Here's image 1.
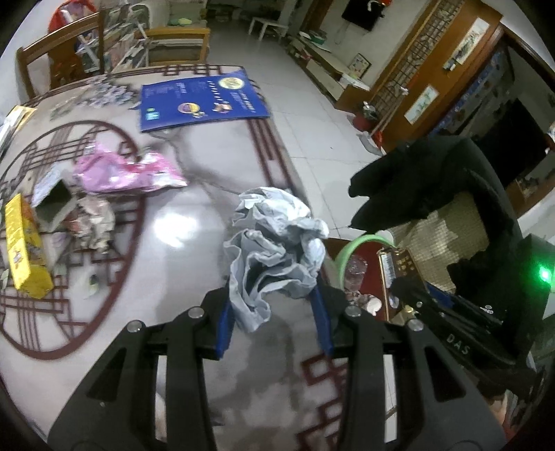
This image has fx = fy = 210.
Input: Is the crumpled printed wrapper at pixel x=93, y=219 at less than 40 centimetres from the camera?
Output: yes
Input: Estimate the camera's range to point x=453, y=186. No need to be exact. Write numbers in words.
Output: thirty-eight centimetres
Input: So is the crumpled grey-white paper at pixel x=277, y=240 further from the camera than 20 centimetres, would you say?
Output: no
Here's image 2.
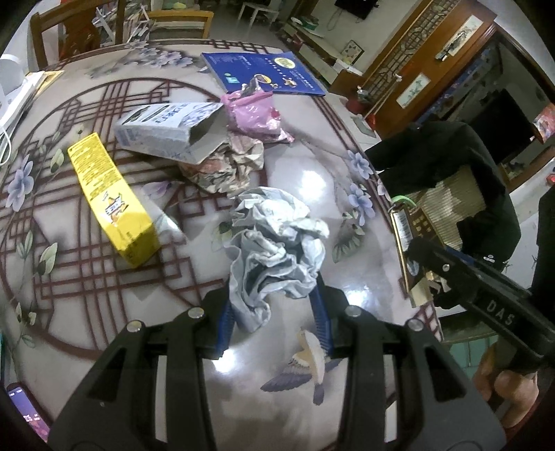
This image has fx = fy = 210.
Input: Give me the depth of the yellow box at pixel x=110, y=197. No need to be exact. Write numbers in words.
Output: thirteen centimetres
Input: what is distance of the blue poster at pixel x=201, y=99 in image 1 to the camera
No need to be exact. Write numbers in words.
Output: thirty-seven centimetres
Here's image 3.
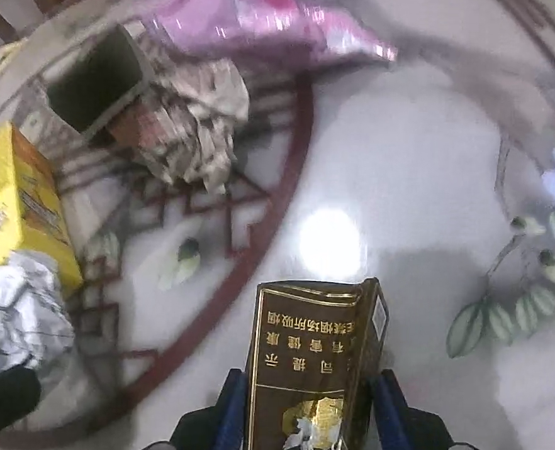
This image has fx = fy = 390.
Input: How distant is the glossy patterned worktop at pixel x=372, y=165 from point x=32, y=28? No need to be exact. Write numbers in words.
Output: sixty-nine centimetres
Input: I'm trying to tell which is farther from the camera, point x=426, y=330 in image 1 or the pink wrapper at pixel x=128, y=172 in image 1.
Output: the pink wrapper at pixel x=128, y=172 in image 1
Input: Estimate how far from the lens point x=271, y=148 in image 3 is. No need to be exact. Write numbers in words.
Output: twenty-two centimetres
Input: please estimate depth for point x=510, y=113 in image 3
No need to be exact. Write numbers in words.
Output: twenty centimetres
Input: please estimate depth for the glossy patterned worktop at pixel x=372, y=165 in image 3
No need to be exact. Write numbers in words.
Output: twenty centimetres
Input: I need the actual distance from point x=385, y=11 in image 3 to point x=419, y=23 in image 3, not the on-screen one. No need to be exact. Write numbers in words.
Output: three centimetres
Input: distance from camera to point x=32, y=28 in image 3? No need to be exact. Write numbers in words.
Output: fifty-three centimetres
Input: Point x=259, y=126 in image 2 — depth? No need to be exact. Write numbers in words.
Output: twenty-one centimetres
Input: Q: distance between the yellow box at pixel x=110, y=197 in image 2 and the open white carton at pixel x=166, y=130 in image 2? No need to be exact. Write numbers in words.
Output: seven centimetres
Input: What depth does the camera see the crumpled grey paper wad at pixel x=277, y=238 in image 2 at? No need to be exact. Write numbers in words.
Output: ten centimetres
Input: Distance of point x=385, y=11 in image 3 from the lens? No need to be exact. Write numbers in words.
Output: twenty-seven centimetres
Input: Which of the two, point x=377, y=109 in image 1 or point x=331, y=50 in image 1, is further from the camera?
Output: point x=331, y=50 in image 1
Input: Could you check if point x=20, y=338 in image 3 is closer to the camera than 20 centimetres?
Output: yes
